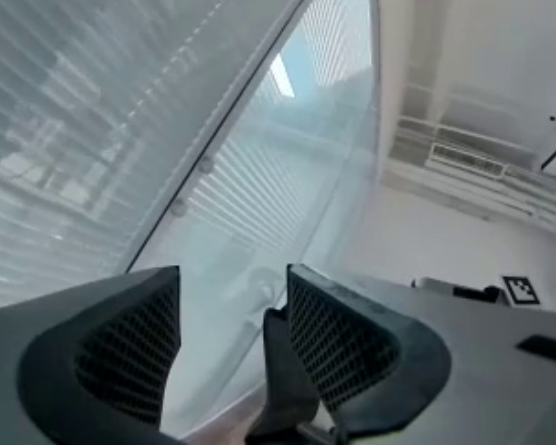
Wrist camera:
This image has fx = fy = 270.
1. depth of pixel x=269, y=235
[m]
0.917 m.
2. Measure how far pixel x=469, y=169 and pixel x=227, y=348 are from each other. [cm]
Roughly 292.3 cm in a straight line.
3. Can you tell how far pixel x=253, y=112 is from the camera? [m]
0.530 m from the camera.
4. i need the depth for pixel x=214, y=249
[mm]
Pixel x=214, y=249 sits about 651 mm away.
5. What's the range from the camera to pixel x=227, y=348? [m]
I'd estimate 1.086 m.
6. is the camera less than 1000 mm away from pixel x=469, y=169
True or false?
false
